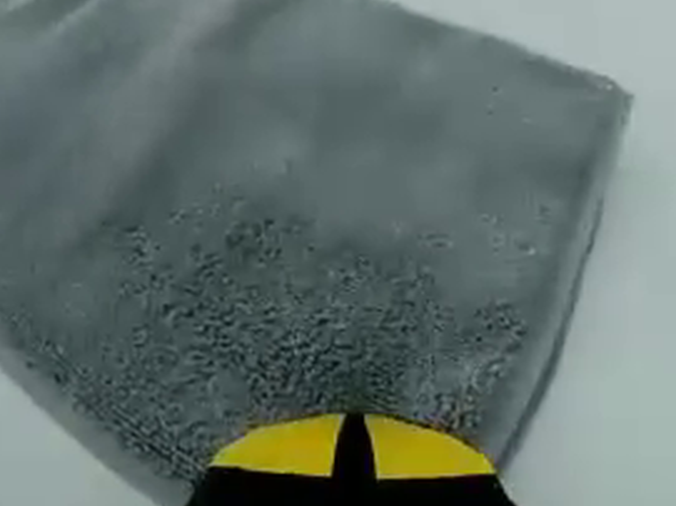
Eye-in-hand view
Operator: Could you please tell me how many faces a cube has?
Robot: A cube has six faces.
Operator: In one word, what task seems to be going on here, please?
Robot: Folding
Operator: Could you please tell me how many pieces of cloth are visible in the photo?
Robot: There is one piece of cloth visible.
Operator: Tell me the distance from the camera to the towel at (250,173). Answer in cm. Tell me briefly.
Robot: The depth at the towel at (250,173) is 14.4 cm.
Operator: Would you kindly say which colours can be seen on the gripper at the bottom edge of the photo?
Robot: The gripper is yellow and black.
